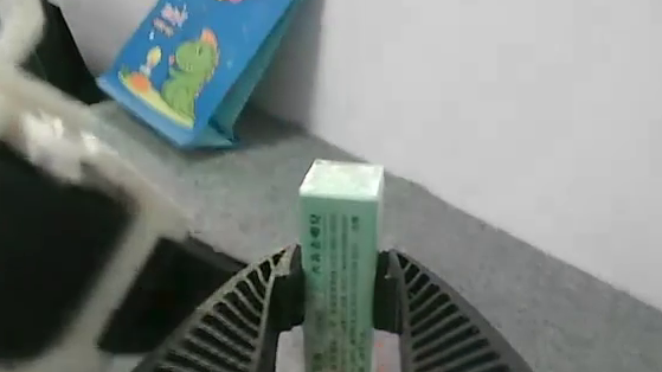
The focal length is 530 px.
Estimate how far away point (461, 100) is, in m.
0.552
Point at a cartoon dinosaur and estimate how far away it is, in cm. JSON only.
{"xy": [207, 34], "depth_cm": 62.8}
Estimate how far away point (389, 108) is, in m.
0.618
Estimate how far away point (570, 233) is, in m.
0.513
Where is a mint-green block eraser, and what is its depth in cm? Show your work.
Position in the image: (339, 217)
Edges: (306, 290), (373, 293)
Apparent size = √((373 − 306)² + (293 − 290)²) = 67 px
True size ≈ 1.5 cm
Depth = focal length × true size ÷ apparent size = 530 × 1.5 ÷ 67 = 11.9 cm
